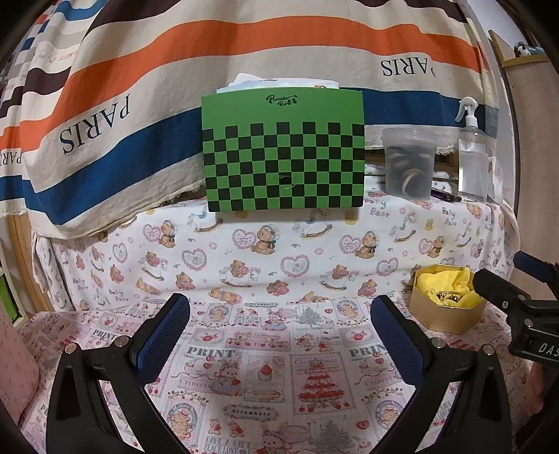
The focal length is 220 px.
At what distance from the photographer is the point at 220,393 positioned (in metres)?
0.148

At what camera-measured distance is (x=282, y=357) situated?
0.640 ft

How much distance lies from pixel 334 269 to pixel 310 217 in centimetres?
7.6

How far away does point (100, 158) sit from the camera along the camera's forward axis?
204 millimetres

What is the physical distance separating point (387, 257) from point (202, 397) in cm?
27.7

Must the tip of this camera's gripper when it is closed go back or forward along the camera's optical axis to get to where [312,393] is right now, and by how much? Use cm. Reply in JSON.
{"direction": "forward", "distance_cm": 2.0}

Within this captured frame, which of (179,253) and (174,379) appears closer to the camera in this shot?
(174,379)

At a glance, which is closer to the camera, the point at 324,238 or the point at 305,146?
the point at 305,146

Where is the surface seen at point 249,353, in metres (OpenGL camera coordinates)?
(-0.030, -0.126, -0.198)

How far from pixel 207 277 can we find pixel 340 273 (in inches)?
7.07

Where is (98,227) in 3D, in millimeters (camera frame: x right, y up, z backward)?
(-270, 9, -239)

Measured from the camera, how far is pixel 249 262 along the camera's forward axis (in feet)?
0.882

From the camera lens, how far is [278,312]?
272mm

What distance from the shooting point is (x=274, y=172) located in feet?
0.704

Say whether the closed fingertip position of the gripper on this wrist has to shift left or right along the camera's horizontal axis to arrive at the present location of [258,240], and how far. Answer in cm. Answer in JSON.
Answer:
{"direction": "left", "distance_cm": 2.3}

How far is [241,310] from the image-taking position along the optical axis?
27.3cm

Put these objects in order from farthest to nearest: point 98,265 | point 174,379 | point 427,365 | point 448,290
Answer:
point 98,265
point 448,290
point 174,379
point 427,365

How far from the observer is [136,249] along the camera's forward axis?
0.262 metres

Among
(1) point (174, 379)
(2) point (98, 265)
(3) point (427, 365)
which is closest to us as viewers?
(3) point (427, 365)

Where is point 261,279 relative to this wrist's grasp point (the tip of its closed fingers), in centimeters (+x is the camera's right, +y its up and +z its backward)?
(-2.1, -2.5, -14.5)

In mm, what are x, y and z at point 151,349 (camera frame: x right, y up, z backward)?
(-48, -44, -62)

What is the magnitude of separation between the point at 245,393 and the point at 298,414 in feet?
0.166

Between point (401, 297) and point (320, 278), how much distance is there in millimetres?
134

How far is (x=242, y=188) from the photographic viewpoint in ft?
0.726

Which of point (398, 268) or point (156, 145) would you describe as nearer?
point (156, 145)

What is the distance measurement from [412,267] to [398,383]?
0.186 m

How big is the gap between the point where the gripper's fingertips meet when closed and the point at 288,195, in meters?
0.120
